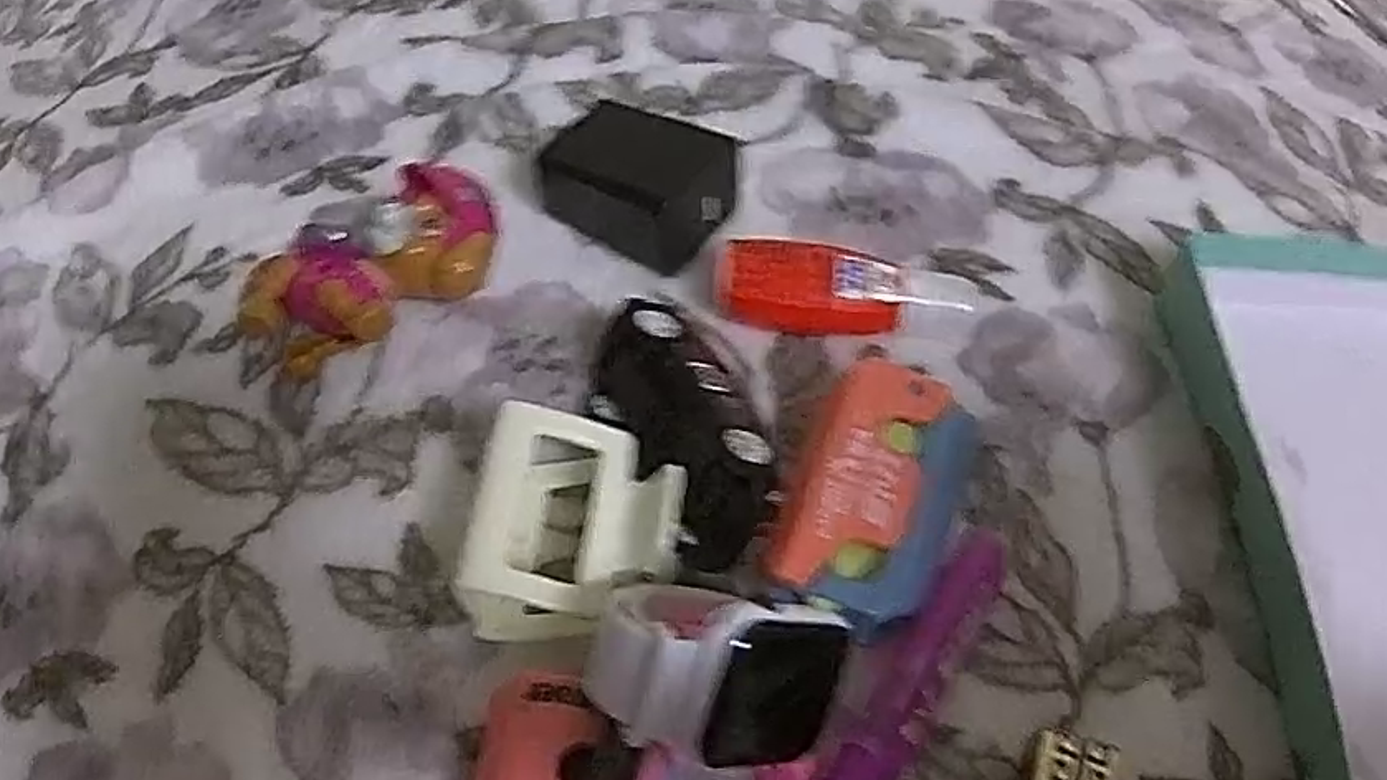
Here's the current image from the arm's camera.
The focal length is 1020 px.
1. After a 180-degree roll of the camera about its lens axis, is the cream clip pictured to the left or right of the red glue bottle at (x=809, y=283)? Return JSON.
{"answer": "right"}
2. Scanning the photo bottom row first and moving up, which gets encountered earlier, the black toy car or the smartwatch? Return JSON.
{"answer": "the smartwatch"}
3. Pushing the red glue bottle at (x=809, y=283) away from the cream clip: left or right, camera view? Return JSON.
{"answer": "right"}
